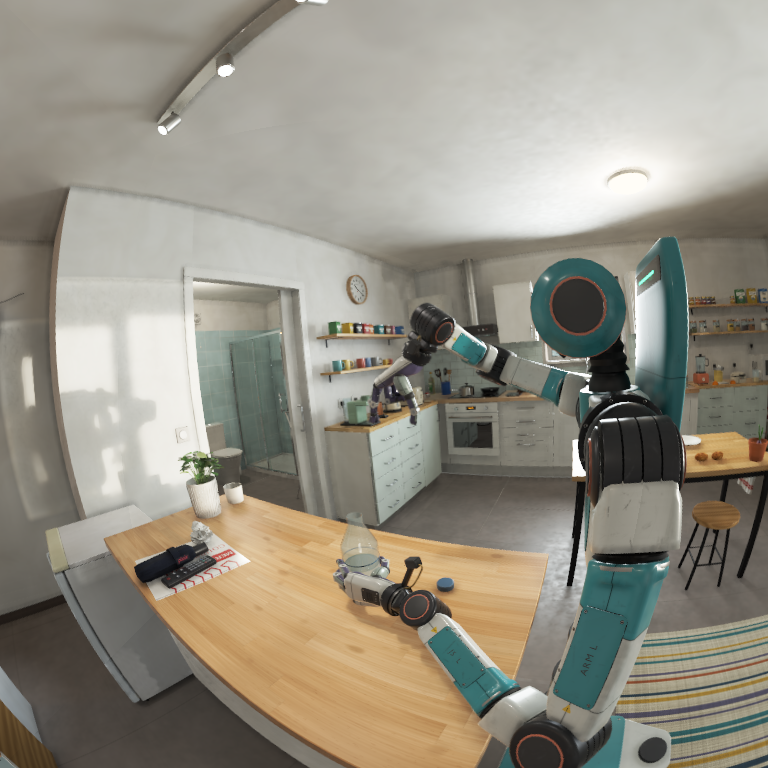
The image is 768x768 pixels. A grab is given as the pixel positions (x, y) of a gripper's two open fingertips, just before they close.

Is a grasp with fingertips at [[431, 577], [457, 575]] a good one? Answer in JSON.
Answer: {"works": false, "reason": "misses"}

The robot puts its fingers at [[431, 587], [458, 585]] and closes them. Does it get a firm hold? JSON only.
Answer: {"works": true}

